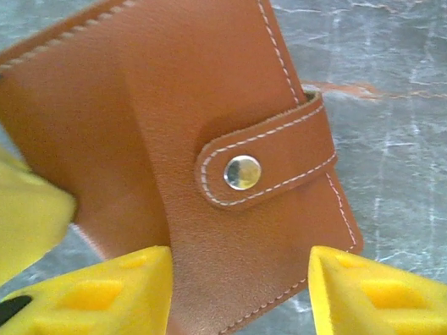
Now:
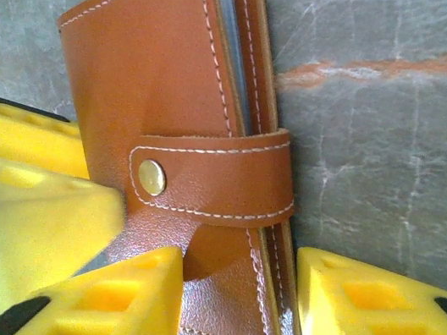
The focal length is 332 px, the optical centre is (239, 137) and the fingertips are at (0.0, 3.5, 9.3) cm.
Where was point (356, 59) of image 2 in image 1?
[306, 79]
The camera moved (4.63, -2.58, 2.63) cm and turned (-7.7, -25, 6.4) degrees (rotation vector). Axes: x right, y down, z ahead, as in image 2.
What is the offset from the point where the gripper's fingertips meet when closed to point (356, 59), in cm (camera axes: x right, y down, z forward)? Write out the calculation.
Match in image 1: (306, 79)
Lens distortion: small
Without the rotation = (306, 79) rotated by (7.7, 25, -6.4) degrees = (478, -6)
Shift in x = 478 - 356 = 122 px
Pixels from centre = 478 - 239 = 239 px
Depth = (focal length * move right - pixels from centre * move ahead) / shift = (332 * 4.63 - 239 * 2.63) / 122 = (1537.16 - 628.57) / 122 = 908.59 / 122 = 7.4 cm
Right of the camera = (x - centre x) * depth / focal length = (356 - 239) * 7.4 / 332 = 2.6 cm
Down from the camera = (y - centre y) * depth / focal length = (59 - 137) * 7.4 / 332 = -1.7 cm
Offset = (right, down, depth) - fingertips = (2.6, -1.7, 7.4) - (0.0, 3.5, 9.3) = (2.6, -5.2, -1.9) cm
If I closed now, would that point be between the fingertips? no
